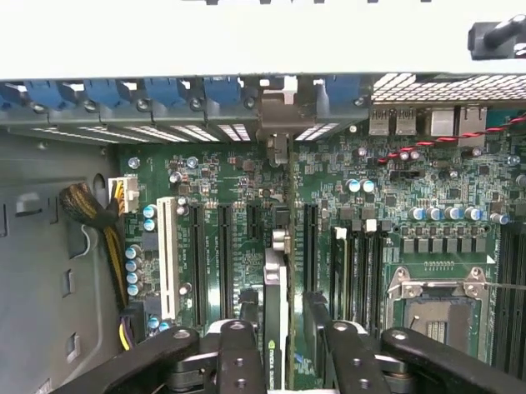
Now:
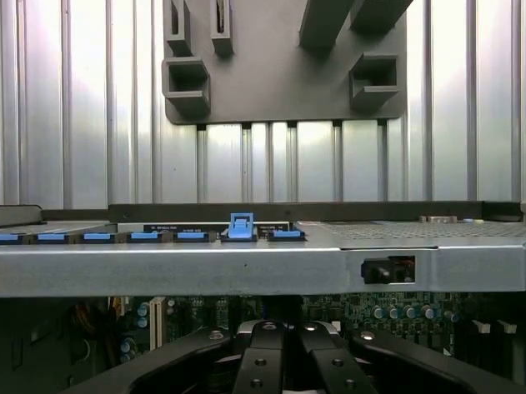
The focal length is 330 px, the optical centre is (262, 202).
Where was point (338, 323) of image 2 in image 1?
[372, 220]
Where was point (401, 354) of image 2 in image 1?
on the gripper
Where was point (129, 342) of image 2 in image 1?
[135, 249]
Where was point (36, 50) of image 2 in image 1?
out of view
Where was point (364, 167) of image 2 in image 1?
hidden
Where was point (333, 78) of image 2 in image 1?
out of view
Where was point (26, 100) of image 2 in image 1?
out of view
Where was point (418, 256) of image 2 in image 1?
out of view
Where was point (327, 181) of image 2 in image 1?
hidden
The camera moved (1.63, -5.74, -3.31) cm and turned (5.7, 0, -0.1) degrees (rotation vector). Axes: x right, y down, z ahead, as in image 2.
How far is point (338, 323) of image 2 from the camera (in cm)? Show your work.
Match in image 1: (372, 220)
Lens distortion: small
Corrected for the turn = (372, 220) rotated by (-5.7, 0, 0.1) degrees = (373, 253)
Shift in y = 253 - 323 = -70 px
Pixels from centre = 253 - 202 = 51 px
Depth = (focal length * move down - pixels from centre * move ahead) / shift = (330 * (-5.74) - 51 * (-3.31)) / (-70) = (-1894.2 - (-168.81)) / (-70) = -1725.39 / (-70) = 24.6 cm
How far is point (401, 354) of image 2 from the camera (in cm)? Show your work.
Match in image 1: it moves with the camera, so can't triangulate
Depth: about 9.0 cm
